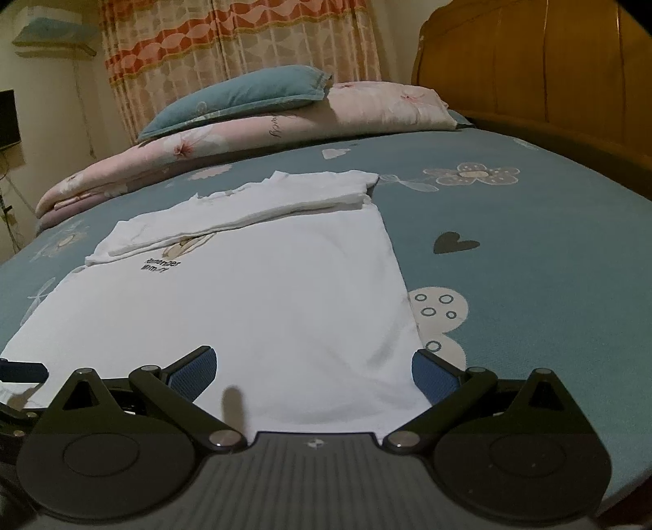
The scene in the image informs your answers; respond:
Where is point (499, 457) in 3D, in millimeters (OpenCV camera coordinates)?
(36, 35, 43)

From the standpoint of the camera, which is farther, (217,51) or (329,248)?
(217,51)

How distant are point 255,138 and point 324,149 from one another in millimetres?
260

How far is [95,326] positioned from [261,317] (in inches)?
7.07

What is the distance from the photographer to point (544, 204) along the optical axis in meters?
0.275

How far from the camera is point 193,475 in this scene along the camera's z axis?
0.140 ft

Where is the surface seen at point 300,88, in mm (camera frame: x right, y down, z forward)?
(-45, -584, 794)

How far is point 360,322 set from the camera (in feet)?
0.606

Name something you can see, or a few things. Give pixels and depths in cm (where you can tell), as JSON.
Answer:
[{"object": "wooden headboard", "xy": [542, 61]}, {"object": "teal pillow", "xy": [236, 100], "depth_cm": 84.3}, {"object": "folded pink quilt", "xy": [252, 135], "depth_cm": 86.4}]

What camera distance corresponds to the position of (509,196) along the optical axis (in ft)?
1.012

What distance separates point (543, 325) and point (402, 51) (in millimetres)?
2601

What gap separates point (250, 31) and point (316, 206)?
8.059ft

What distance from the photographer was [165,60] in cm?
185.4

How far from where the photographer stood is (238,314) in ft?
0.700

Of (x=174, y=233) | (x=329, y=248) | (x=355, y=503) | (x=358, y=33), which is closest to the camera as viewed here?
(x=355, y=503)

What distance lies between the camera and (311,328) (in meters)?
0.189

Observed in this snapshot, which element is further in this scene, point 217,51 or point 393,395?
point 217,51

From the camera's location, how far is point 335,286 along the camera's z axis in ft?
0.718
